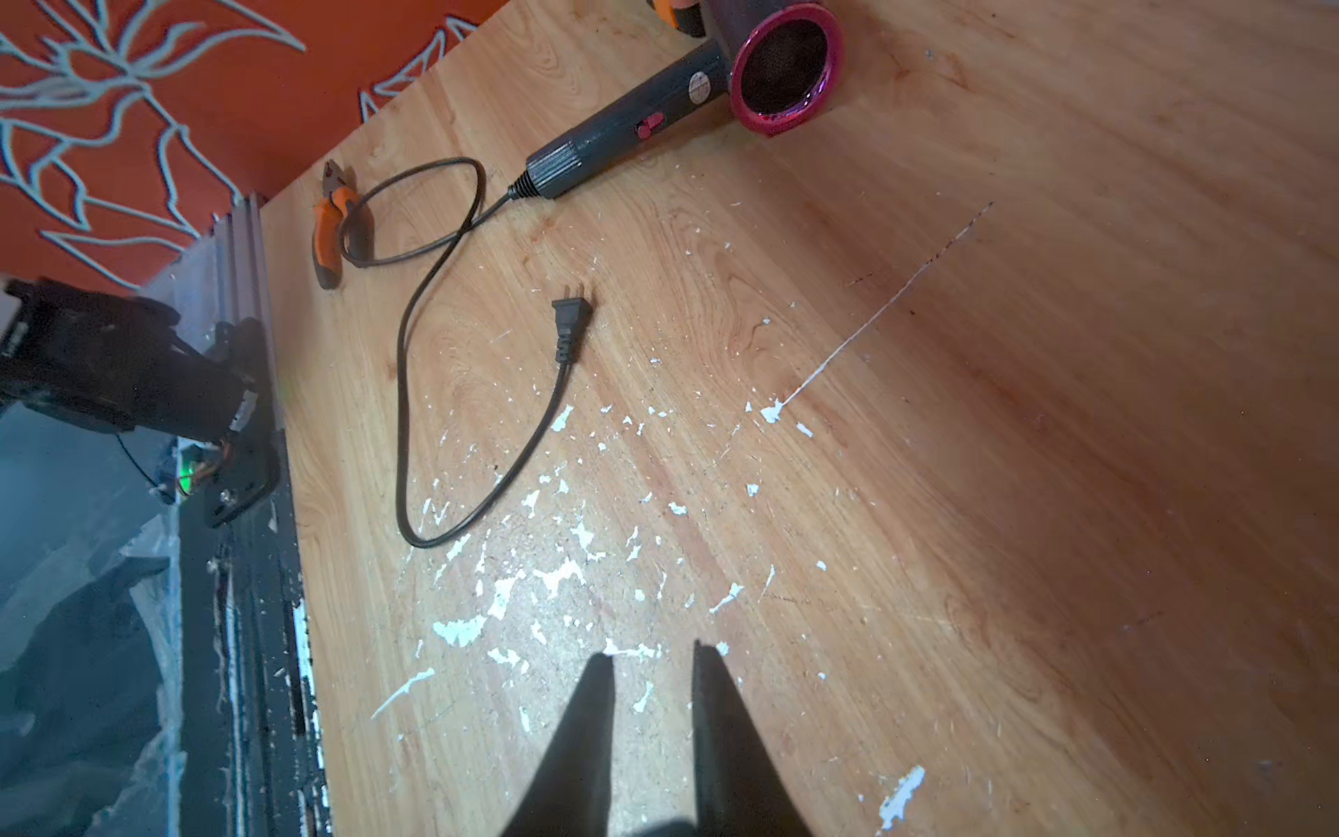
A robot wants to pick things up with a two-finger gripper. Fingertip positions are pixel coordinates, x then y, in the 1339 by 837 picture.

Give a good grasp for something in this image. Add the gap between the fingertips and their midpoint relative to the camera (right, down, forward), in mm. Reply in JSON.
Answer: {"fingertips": [[549, 344], [599, 330]], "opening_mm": 41, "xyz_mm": [-58, -47, 338]}

